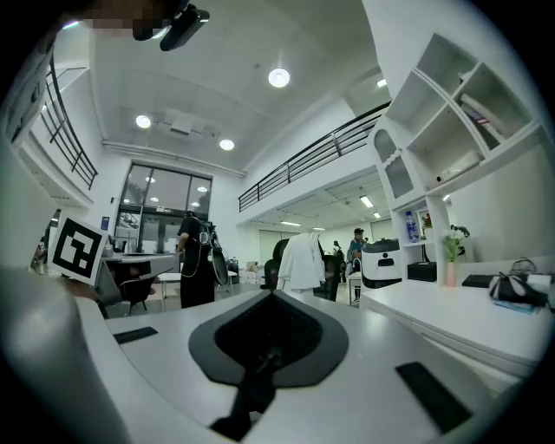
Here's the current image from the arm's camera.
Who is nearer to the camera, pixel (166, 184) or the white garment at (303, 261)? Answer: white garment at (303, 261)
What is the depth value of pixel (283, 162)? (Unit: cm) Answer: 383.1
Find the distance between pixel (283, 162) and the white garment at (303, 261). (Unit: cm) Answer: 373.1
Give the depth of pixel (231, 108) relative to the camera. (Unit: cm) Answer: 328.4
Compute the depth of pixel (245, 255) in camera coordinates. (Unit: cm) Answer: 494.9
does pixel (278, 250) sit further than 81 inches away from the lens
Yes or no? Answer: No
